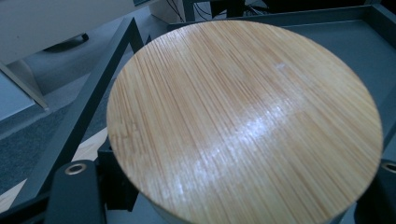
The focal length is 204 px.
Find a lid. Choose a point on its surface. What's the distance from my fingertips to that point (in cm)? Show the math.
Where the fingertips would meet: pixel (215, 125), depth ≈ 11.4 cm
Lid: pixel (243, 122), depth ≈ 7.0 cm
Ahead = object depth − fingertip depth = 7.0 − 11.4 = -4.4 cm
Right of the fingertips ≈ 0.6 cm
Down from the fingertips ≈ -0.4 cm
Total distance = √(ahead² + right² + down²) = √((-4.4)² + 0.6² + (-0.4)²) = 4.5 cm
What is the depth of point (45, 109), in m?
1.367
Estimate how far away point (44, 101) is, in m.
1.378
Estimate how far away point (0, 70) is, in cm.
114.3
